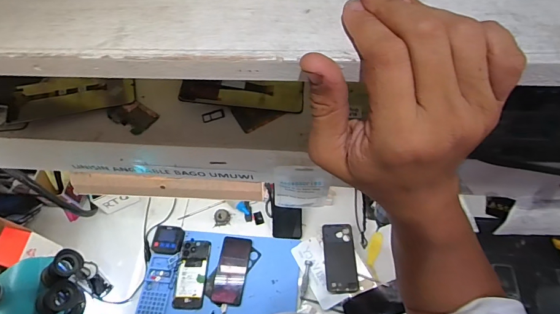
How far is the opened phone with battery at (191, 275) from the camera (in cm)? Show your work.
Edge pixels: (196, 240), (186, 309)
Physical size ≈ 17.3 cm
Apparent size = √((196 - 186)² + (309 - 240)²) = 70 px
Focal length ≈ 350 px
Distance = focal length · physical size / apparent size = 350 · 17.3 / 70 = 86.5 cm
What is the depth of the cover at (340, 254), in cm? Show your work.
Edge pixels: (337, 224), (343, 293)
Physical size ≈ 17.3 cm
Apparent size = √((343 - 337)² + (293 - 224)²) = 69 px
Distance = focal length · physical size / apparent size = 350 · 17.3 / 69 = 87.8 cm
